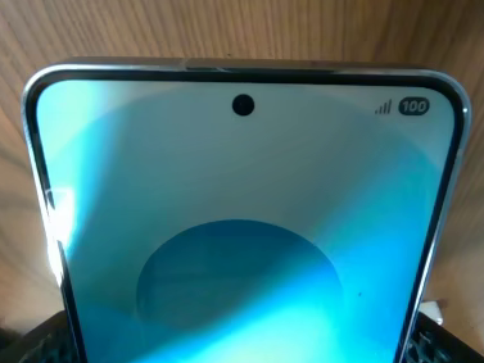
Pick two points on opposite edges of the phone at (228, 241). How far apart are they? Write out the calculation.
True span ≈ 7.1 cm
Edges: (49, 241), (435, 241)
Span in the image = 435 − 49 = 386 px
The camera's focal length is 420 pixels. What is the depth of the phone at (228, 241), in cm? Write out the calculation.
Distance from the camera = focal length × true span ÷ span in the image = 420 × 7.1 ÷ 386 = 7.7 cm
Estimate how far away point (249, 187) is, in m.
0.072
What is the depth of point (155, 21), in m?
0.177
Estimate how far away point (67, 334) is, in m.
0.089
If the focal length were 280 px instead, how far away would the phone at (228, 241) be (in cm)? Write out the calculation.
Distance from the camera = focal length × true span ÷ span in the image = 280 × 7.1 ÷ 386 = 5.2 cm
